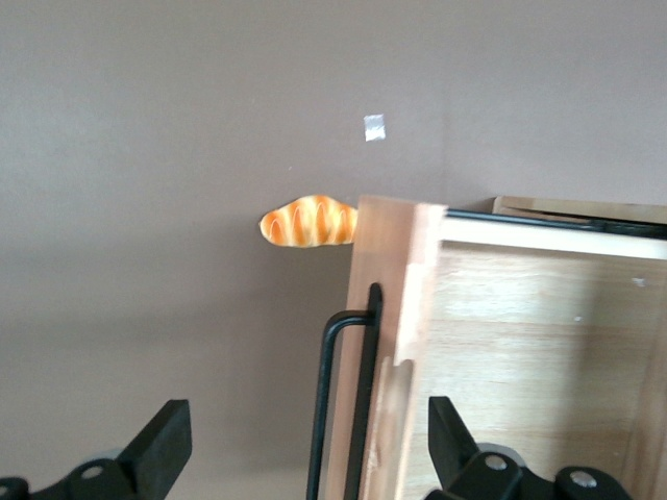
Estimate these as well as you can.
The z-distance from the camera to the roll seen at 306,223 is 48 centimetres.
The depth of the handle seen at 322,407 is 27 centimetres.
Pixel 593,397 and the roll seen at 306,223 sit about 34 centimetres from each other.
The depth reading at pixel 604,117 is 56 centimetres.
